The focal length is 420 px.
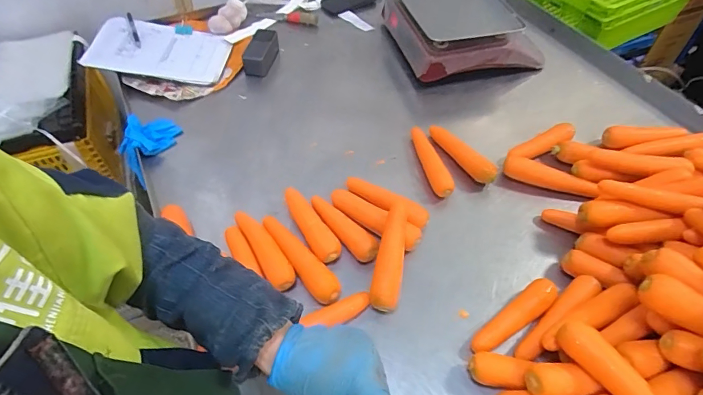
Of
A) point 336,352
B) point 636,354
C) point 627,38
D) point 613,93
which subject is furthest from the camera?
point 627,38

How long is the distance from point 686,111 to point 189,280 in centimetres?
108.3

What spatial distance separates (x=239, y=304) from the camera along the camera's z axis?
0.369 m

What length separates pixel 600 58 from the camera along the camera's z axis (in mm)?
1102

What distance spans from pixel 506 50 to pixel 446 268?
23.61 inches

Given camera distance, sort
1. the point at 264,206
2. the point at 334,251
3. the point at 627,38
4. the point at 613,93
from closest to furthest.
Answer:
the point at 334,251 → the point at 264,206 → the point at 613,93 → the point at 627,38

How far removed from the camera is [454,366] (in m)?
0.601

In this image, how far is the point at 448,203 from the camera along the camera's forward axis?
0.793m

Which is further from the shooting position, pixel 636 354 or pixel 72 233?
pixel 636 354

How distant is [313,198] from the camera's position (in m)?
0.762

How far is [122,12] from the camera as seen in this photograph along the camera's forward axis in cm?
114.9

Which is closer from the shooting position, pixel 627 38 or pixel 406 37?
pixel 406 37

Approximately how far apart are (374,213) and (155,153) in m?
0.468

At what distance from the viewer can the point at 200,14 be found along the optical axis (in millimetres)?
1143

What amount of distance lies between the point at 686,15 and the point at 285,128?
1.866 metres

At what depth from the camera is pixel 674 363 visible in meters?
0.514

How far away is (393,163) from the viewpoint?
851 millimetres

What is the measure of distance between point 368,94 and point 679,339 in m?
0.761

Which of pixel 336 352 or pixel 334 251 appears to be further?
pixel 334 251

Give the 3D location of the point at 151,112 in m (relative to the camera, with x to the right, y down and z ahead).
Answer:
(-0.459, -0.194, 0.955)

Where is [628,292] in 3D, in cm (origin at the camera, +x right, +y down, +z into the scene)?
(40.9, 14.0, 61.7)

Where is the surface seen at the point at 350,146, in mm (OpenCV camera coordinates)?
(-2, -105, 860)

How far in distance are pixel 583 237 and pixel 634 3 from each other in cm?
109.9
